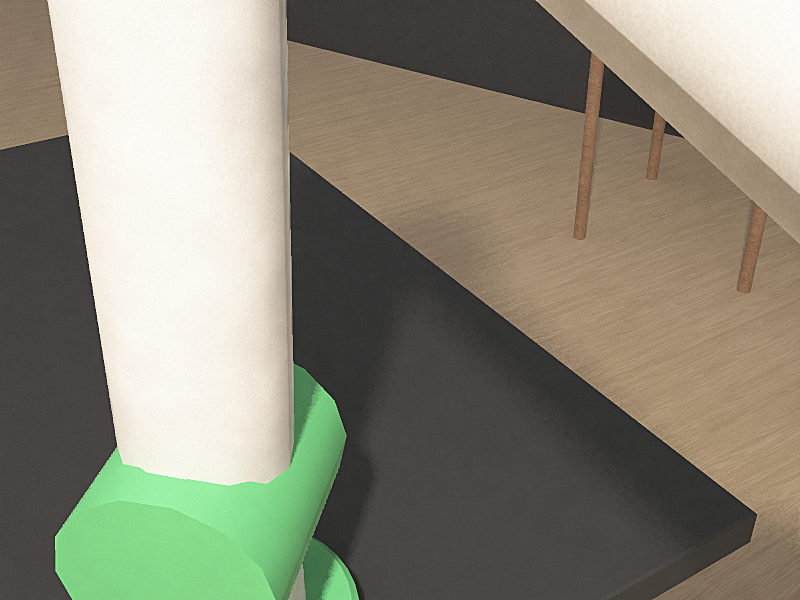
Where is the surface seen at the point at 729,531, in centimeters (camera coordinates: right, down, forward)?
(20.8, 14.6, 60.3)

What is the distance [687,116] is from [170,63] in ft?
0.611

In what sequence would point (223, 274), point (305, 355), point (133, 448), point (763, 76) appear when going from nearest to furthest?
point (763, 76)
point (223, 274)
point (133, 448)
point (305, 355)

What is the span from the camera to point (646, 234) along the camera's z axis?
2.173 meters

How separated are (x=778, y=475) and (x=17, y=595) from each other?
1.262 metres

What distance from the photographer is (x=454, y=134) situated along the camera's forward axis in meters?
2.667

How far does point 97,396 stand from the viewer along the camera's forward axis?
72.1cm

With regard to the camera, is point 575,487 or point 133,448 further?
point 575,487

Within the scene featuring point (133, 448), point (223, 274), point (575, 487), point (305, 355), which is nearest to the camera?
point (223, 274)

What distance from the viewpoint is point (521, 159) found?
8.275 ft

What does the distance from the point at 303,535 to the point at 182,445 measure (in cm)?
8.1

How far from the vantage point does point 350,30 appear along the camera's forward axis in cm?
319.0

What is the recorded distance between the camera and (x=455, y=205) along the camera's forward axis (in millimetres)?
2305

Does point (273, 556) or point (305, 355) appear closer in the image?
point (273, 556)

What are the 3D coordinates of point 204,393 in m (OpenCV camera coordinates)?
(-0.077, 0.037, 0.378)

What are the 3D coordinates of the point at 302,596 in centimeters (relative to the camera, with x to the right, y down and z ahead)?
(-5.1, 15.4, 49.7)

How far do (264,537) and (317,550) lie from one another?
145 millimetres

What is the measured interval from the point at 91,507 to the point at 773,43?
338 millimetres

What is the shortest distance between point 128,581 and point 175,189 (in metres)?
0.191

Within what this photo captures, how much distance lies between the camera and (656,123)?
2.330 meters

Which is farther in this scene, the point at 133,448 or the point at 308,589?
the point at 308,589

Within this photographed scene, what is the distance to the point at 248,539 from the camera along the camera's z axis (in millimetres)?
398

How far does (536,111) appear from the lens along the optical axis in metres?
2.802
